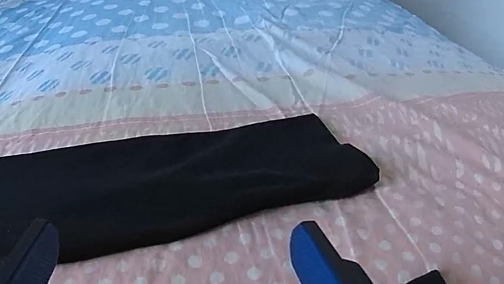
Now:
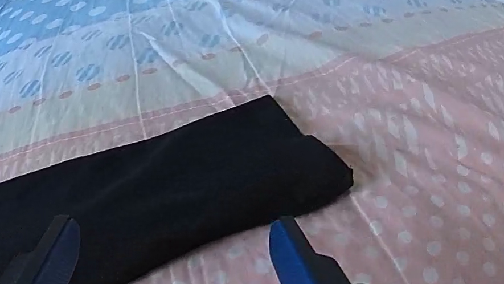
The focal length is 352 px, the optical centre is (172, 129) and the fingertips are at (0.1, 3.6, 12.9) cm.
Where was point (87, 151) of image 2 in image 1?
[160, 132]
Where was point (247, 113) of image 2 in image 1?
[295, 124]
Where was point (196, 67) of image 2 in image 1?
[253, 85]
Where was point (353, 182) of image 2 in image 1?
[378, 178]
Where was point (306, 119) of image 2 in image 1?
[341, 135]
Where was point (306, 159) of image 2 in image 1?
[341, 160]
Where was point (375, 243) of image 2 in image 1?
[393, 223]
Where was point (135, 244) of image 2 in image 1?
[210, 202]
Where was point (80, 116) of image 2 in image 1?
[151, 106]
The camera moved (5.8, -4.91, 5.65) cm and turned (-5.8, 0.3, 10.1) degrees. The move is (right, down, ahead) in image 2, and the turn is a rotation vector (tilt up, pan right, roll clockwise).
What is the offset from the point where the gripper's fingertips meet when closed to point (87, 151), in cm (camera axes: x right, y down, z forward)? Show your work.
Match in image 1: (160, 132)
Lens distortion: small
Without the rotation = (160, 132) rotated by (5.8, -0.3, -10.1) degrees = (156, 99)
Disparity in x = 156 − 87 = 69 px
Pixels from centre = 156 − 172 = -16 px
Depth = (focal length × move right − pixels from centre × move ahead) ÷ disparity = (352 × 5.8 − (-16) × 5.65) ÷ 69 = (2041.6 − (-90.4)) ÷ 69 = 2132 ÷ 69 = 30.9 cm
Right of the camera = (x − centre x) × depth ÷ focal length = (87 − 172) × 30.9 ÷ 352 = -7.5 cm
Down from the camera = (y − centre y) × depth ÷ focal length = (151 − 129) × 30.9 ÷ 352 = 1.9 cm
Offset = (right, down, depth) − fingertips = (-7.5, 1.9, 30.9) − (0.1, 3.6, 12.9) = (-7.6, -1.7, 18.0) cm
Between the fingers? no
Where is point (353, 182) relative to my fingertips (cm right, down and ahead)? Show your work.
Match in image 1: (378, 178)
Lens distortion: large, but it mostly cancels out here
Without the rotation = (378, 178) rotated by (5.8, -0.3, -10.1) degrees = (377, 106)
Disparity in y = 106 − 182 = -76 px
Pixels from centre = 106 − 129 = -23 px
Depth = (focal length × move down − pixels from centre × move ahead) ÷ disparity = (352 × (-4.91) − (-23) × 5.65) ÷ (-76) = (-1728.32 − (-129.95)) ÷ (-76) = -1598.37 ÷ (-76) = 21.0 cm
Right of the camera ≈ 12.0 cm
Down from the camera ≈ 3.5 cm
Offset = (right, down, depth) − fingertips = (12.0, 3.5, 21.0) − (0.1, 3.6, 12.9) = (11.9, -0.1, 8.1) cm
Between the fingers? no
